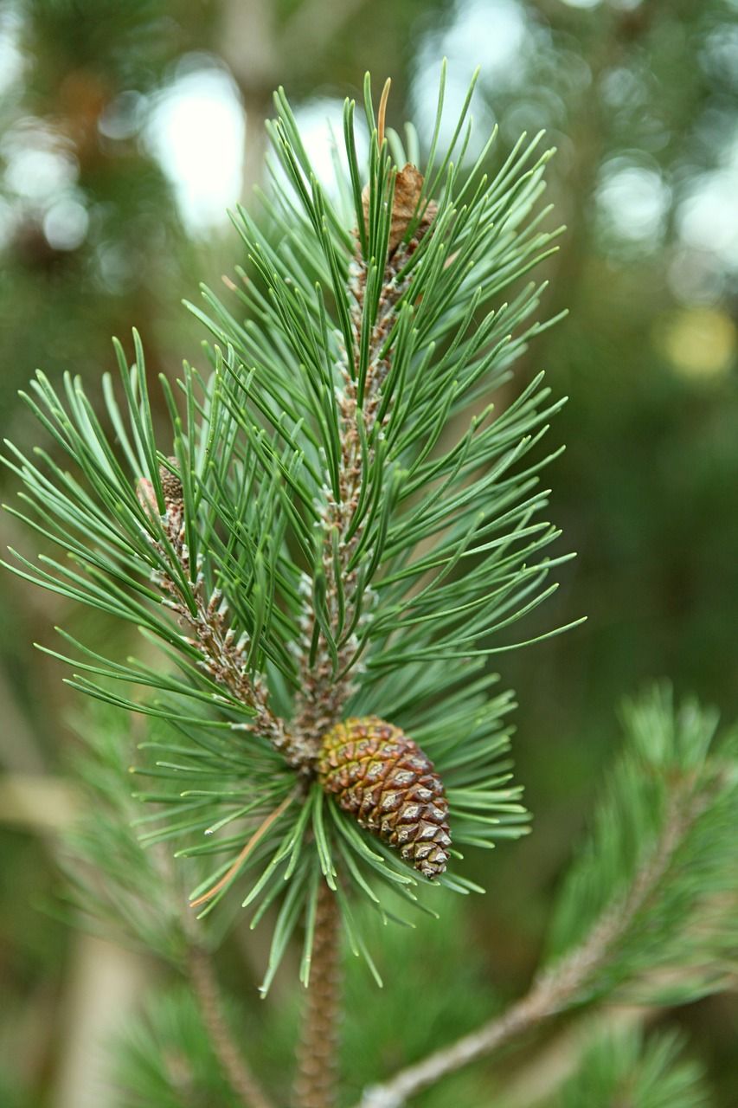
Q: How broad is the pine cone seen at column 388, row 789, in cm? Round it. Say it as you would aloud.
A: Two centimetres.
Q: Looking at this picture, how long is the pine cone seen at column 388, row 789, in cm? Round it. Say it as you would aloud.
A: Four centimetres.
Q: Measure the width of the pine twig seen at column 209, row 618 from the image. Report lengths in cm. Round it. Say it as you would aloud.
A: One centimetre.
